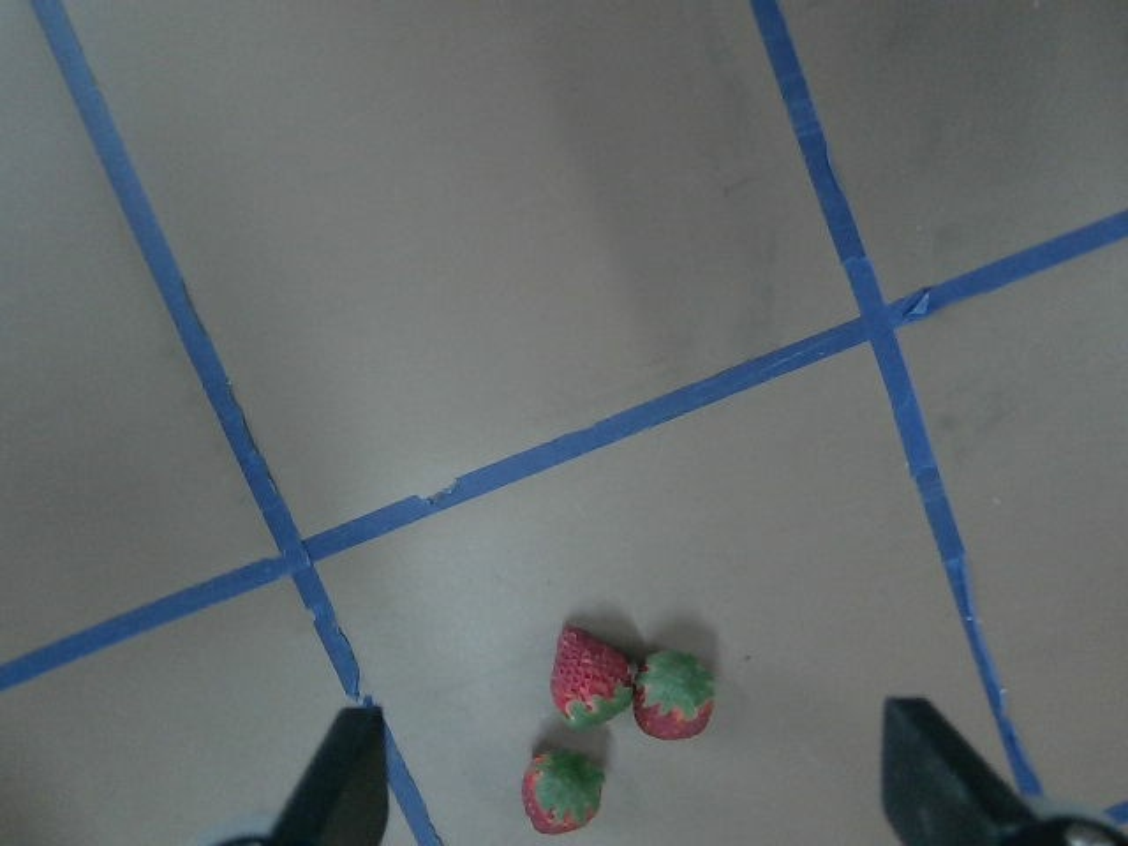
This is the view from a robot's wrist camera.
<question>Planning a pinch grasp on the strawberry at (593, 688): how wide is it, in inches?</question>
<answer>1.2</answer>
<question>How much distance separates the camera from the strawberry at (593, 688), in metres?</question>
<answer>0.303</answer>
